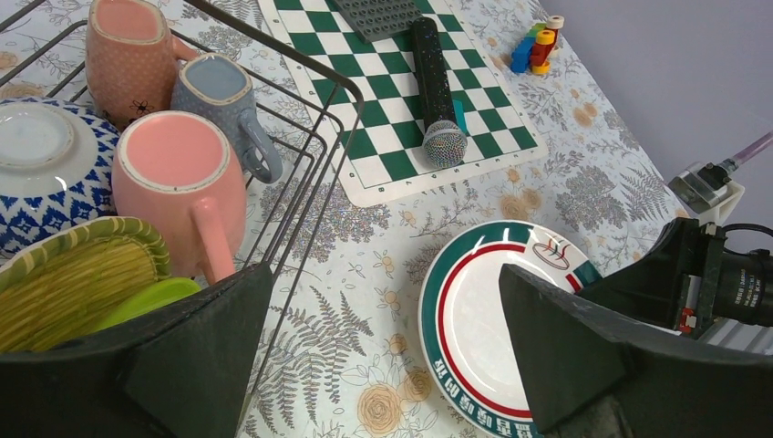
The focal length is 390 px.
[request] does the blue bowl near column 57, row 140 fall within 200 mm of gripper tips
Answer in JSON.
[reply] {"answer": false}
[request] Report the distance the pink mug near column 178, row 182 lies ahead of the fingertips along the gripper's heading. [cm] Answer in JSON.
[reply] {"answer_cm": 7.2}
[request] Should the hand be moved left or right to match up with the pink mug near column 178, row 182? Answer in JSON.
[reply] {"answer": "left"}
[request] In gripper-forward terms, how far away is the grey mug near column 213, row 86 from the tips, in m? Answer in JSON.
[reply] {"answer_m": 0.161}
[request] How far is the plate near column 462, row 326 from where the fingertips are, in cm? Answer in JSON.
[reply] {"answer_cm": 24.3}
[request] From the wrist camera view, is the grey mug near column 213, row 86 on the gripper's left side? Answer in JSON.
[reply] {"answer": true}
